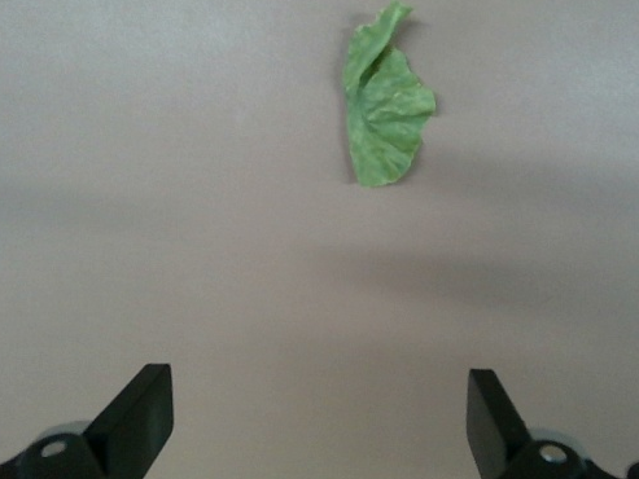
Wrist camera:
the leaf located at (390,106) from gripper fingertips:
27.4 centimeters
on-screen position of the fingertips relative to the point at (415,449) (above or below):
above
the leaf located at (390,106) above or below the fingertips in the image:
above
